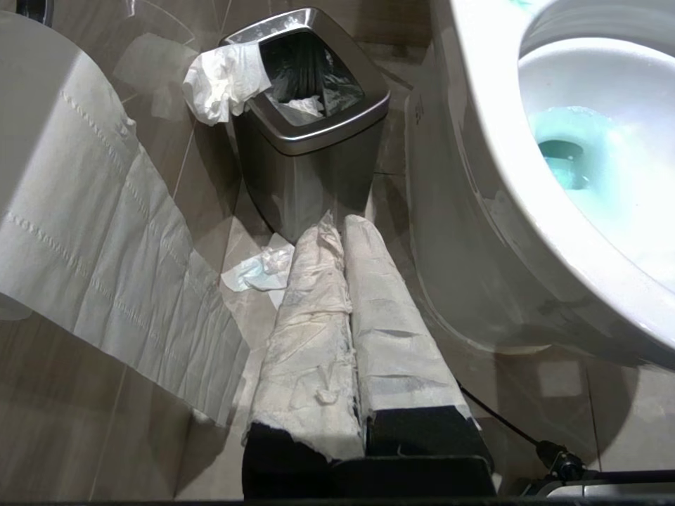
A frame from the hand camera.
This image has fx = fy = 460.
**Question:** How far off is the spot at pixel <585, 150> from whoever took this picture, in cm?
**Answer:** 64.6cm

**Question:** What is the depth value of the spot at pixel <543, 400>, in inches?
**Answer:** 28.0in

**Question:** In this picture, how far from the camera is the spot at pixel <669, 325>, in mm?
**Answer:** 339mm

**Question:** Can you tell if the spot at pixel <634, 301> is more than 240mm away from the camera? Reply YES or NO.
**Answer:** YES

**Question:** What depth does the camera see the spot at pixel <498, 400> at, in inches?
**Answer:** 27.9in

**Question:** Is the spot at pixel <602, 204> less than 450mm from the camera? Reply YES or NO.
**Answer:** NO

